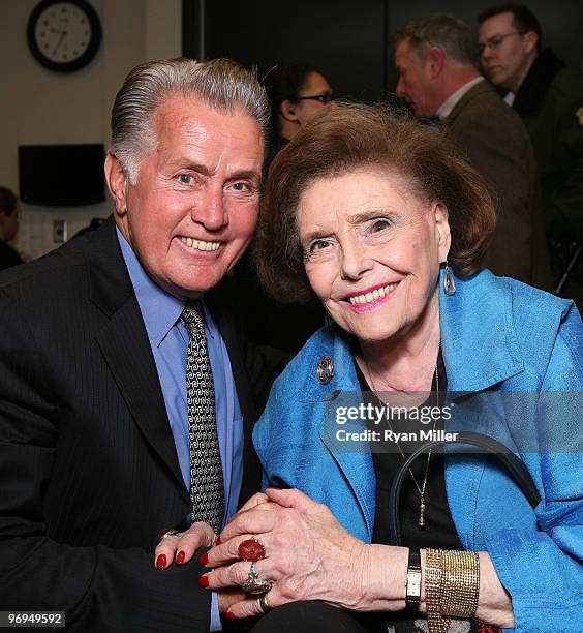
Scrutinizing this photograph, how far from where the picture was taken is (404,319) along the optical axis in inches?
68.8

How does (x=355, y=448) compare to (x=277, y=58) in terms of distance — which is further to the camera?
(x=277, y=58)

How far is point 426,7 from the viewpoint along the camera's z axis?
5344 mm

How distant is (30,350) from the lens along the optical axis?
5.33 ft

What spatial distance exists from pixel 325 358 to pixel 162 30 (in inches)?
164

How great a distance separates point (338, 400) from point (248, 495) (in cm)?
36

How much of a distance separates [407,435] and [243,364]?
0.48 metres

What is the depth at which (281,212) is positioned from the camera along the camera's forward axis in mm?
1923

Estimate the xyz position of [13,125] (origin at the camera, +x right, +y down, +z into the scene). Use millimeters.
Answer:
(-1972, -1355, 6051)

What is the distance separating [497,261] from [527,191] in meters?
0.31

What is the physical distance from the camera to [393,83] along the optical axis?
5457mm

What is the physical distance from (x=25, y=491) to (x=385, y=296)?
0.80 m

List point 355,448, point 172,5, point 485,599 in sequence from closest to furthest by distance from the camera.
point 485,599 → point 355,448 → point 172,5

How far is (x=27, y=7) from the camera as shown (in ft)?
19.5

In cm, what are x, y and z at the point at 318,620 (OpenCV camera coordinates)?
(5, 52, 147)

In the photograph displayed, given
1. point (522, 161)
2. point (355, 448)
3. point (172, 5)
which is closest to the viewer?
point (355, 448)

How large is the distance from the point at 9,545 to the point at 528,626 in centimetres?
94

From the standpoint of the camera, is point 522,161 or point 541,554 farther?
point 522,161

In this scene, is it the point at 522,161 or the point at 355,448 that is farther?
the point at 522,161

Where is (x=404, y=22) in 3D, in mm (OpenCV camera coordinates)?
(717, -1863, 5395)

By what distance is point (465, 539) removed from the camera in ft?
5.42

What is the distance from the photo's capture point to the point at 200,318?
2029 millimetres

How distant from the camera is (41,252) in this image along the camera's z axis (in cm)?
611
